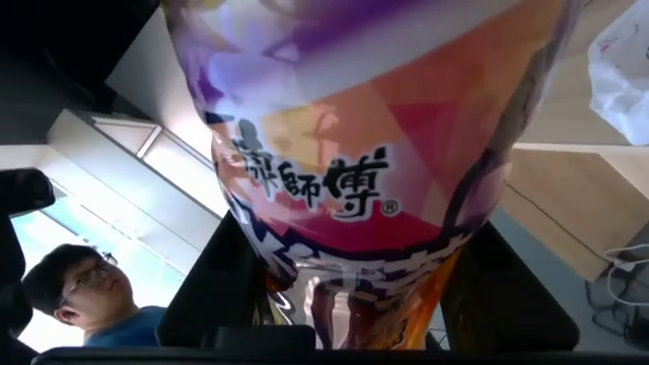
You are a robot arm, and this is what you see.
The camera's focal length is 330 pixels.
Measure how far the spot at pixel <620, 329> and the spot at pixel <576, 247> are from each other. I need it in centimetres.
~28.7 centimetres.
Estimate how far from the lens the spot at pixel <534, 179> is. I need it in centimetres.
~122.0 centimetres.
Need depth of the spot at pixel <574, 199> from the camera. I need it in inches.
~48.4 inches.
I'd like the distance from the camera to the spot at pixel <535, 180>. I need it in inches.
~48.0 inches.
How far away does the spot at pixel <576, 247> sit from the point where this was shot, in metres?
~1.260 metres.
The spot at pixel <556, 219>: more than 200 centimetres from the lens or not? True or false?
False.
